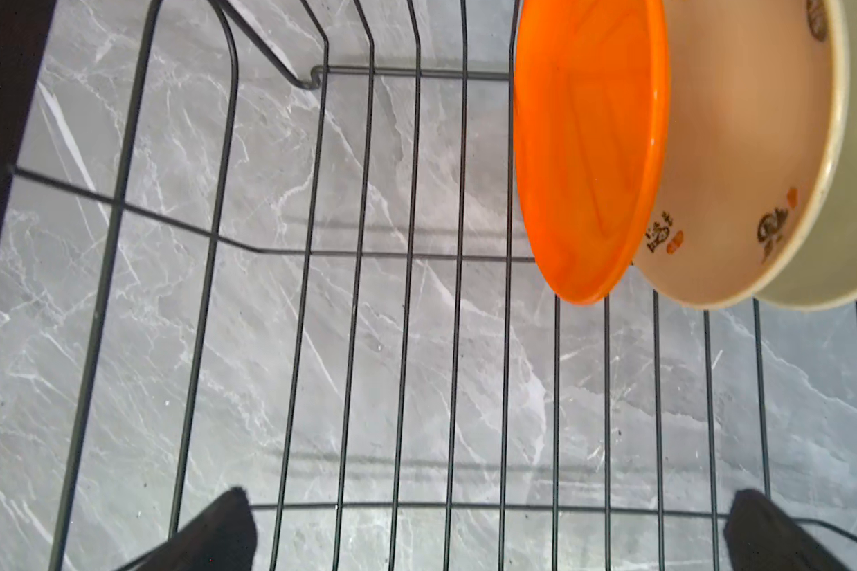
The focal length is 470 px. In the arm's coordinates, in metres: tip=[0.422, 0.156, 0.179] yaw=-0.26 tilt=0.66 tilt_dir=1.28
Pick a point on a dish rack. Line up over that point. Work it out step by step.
Dish rack: pixel (16, 26)
Where the gripper would land: (485, 409)
Offset right in the image ≈ -0.127 m
Offset up in the image ≈ 0.110 m
Image right, in the arm's axes = (cos(yaw), sin(yaw)) = (cos(-0.26), sin(-0.26)) = (0.966, -0.257)
Image up, in the arm's axes = (-sin(yaw), cos(yaw)) = (0.257, 0.966)
Move = offset right * image right + offset up * image up = -0.127 * (0.966, -0.257) + 0.110 * (0.257, 0.966) = (-0.094, 0.139) m
New position = tip + move = (0.422, 0.156) + (-0.094, 0.139) = (0.328, 0.295) m
Distance to move = sqrt((-0.094)^2 + 0.139^2) = 0.168 m
Lined up to begin with (within 0.02 m)? 0.168 >= 0.02, so no
